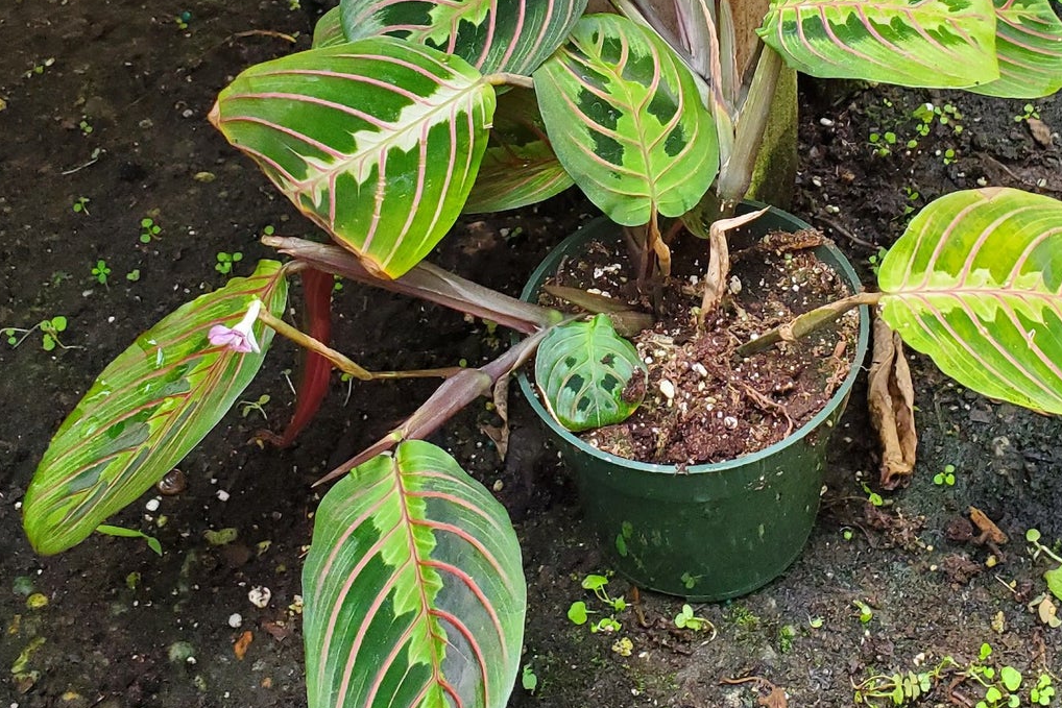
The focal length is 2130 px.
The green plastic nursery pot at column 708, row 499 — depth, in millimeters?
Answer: 648
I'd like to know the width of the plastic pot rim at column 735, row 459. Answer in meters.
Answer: 0.107
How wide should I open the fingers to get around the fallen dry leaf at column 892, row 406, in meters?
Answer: 0.016
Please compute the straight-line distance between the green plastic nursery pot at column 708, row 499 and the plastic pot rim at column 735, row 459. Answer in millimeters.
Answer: 18
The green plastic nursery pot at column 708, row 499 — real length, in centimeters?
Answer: 11.9
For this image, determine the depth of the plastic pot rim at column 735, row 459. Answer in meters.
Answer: 0.640
